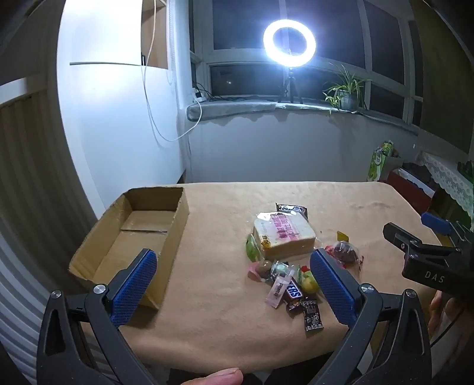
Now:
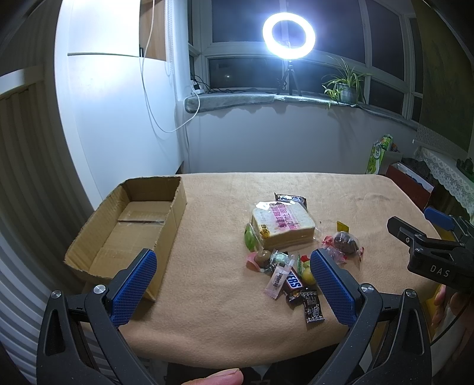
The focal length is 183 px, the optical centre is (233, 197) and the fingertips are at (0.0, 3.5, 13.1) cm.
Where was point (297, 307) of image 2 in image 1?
[297, 316]
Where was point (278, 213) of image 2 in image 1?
[279, 224]
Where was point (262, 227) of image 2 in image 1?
[264, 238]
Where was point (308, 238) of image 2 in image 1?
[308, 248]
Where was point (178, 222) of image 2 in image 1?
[181, 232]
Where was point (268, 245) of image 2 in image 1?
[269, 255]
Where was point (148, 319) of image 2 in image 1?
[152, 327]
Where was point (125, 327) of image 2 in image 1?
[128, 334]
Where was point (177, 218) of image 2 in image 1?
[180, 228]
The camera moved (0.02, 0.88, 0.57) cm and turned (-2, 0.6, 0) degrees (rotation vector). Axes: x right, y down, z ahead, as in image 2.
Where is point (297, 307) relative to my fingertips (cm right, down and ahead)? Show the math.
Match in image 1: (297, 316)
Lens distortion: too large to triangulate
Depth by eye ≈ 20.3 cm
Right of the camera ≈ 8.6 cm
Down from the camera ≈ 14.9 cm
From the fingertips = (right, down, depth) - fingertips = (8.6, 14.9, 20.3) - (0.0, 3.5, 13.1) = (8.6, 11.4, 7.2) cm
Would the fingertips close on that exact spot? no
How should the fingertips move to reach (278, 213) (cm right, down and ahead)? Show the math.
Match in image 1: (279, 224)
Lens distortion: small
Without the rotation = (279, 224) rotated by (2, -0.6, 0) degrees = (277, 217)
Shift in y = 217 - 213 = 4 px, too small to triangulate
Depth by eye ≈ 30.9 cm
Right of the camera ≈ 7.8 cm
Down from the camera ≈ 2.8 cm
From the fingertips = (right, down, depth) - fingertips = (7.8, 2.8, 30.9) - (0.0, 3.5, 13.1) = (7.8, -0.7, 17.8) cm
Would the fingertips close on that exact spot? no
